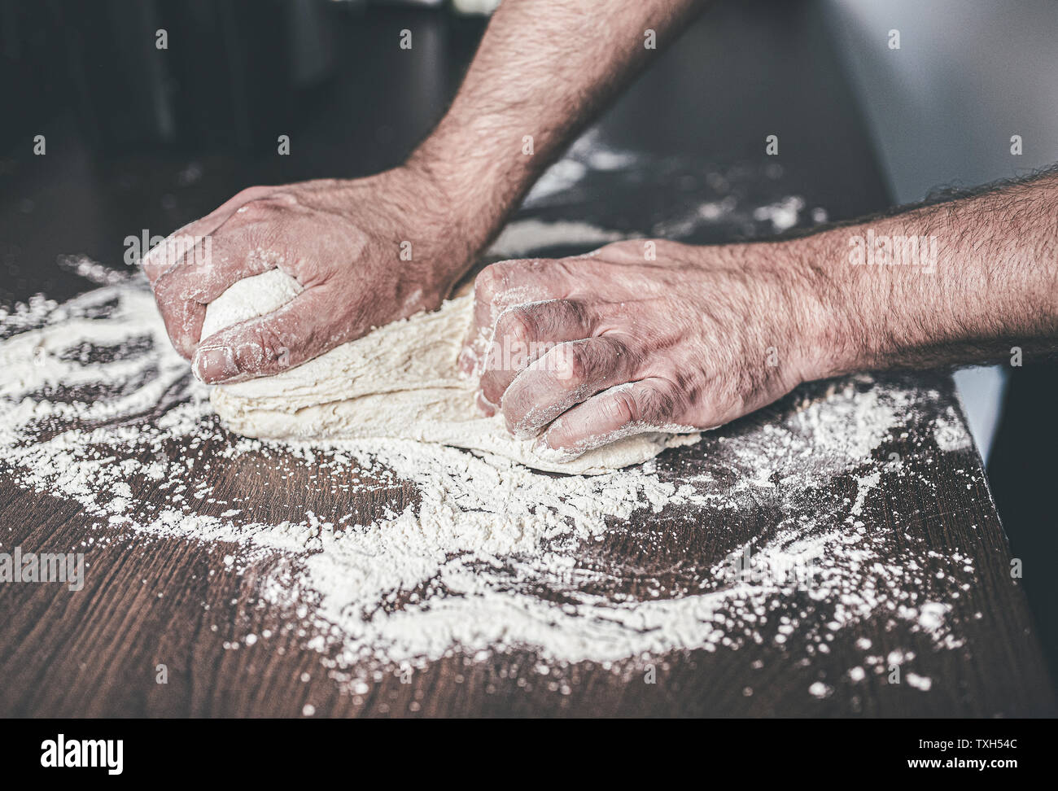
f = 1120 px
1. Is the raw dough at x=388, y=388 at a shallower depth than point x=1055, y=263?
no
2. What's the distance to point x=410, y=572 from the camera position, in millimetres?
roughly 454mm
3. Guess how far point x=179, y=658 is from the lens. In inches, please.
roughly 16in
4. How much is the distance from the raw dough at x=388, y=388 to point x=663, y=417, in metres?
roughly 0.13m
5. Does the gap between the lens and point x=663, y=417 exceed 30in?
no
